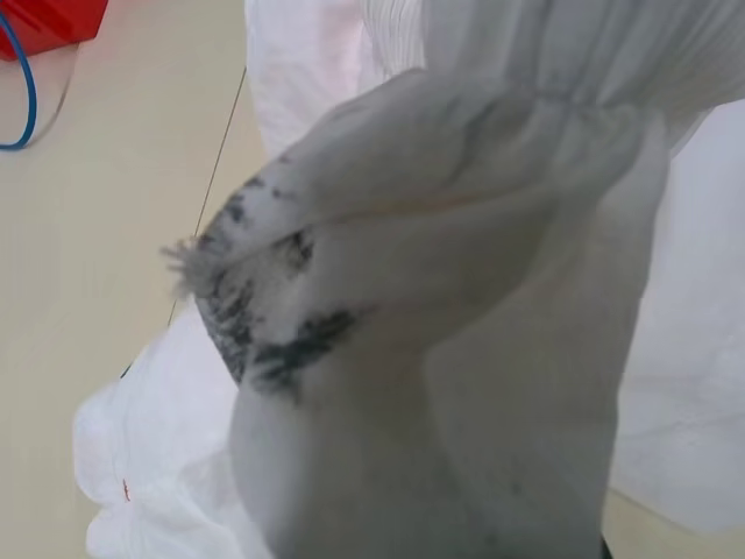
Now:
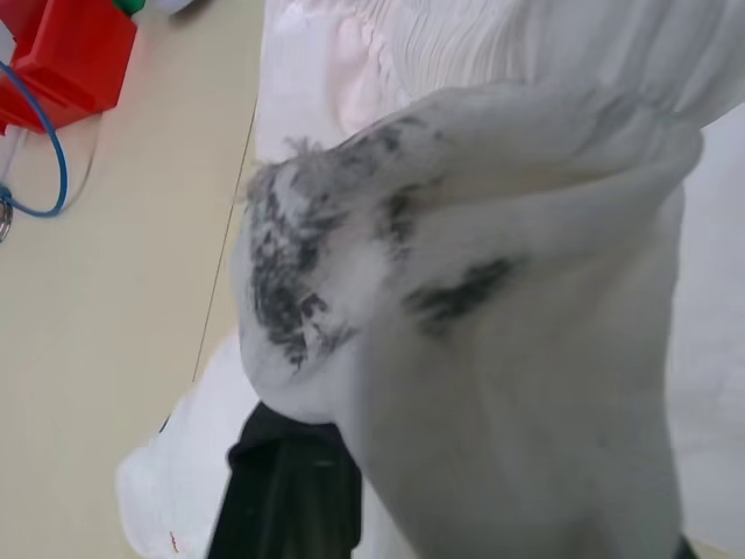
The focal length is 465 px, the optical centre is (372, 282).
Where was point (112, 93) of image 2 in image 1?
[92, 23]
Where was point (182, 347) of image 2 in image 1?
[149, 297]
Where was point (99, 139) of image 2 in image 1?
[75, 72]
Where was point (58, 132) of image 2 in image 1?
[30, 58]
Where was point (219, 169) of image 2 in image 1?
[204, 114]
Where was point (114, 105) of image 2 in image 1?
[93, 37]
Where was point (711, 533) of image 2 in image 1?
[682, 516]
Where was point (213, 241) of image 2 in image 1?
[192, 189]
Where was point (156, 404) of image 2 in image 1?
[117, 355]
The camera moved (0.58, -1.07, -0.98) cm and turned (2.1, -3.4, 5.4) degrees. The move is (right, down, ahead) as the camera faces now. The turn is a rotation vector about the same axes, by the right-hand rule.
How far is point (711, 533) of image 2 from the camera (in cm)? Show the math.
Match in image 1: (682, 516)
Lens distortion: small
Without the rotation = (682, 516) rotated by (-2.1, 3.4, -5.4) degrees = (753, 515)
Parallax in x = 753 − 711 = 42 px
Pixels from centre = 753 − 372 = 381 px
Depth = (focal length × move right − pixels from centre × move ahead) ÷ parallax = (465 × 0.58 − 381 × (-0.98)) ÷ 42 = (269.7 − (-373.38)) ÷ 42 = 643.08 ÷ 42 = 15.3 cm
